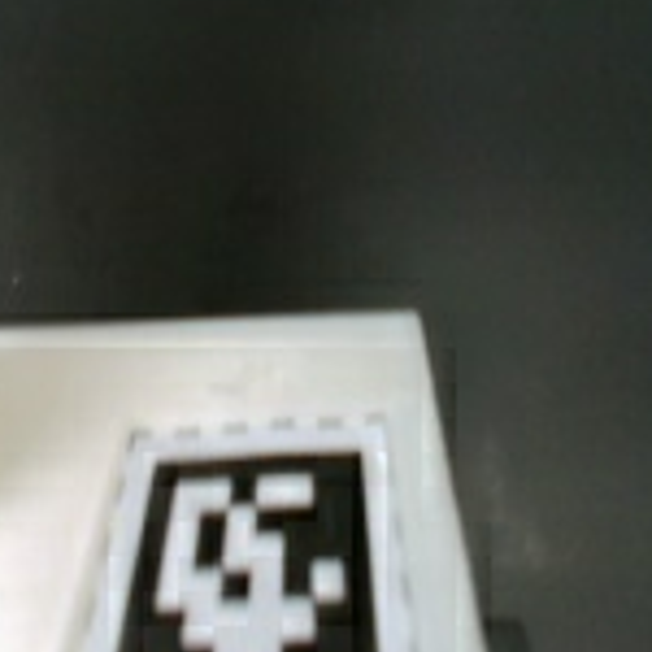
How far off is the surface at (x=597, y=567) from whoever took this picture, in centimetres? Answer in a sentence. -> The range from the camera to the surface at (x=597, y=567) is 15.3cm.
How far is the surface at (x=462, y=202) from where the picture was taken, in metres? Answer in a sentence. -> The surface at (x=462, y=202) is at a depth of 0.134m.
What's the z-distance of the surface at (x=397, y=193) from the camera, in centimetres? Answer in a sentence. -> Looking through the camera, the surface at (x=397, y=193) is about 13.4cm away.
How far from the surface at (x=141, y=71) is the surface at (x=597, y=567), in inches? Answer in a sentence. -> The surface at (x=141, y=71) lies at a distance from the surface at (x=597, y=567) of about 4.5in.
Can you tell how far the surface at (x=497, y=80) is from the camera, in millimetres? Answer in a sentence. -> The z-distance from the camera to the surface at (x=497, y=80) is 129mm.
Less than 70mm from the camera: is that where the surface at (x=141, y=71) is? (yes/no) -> no
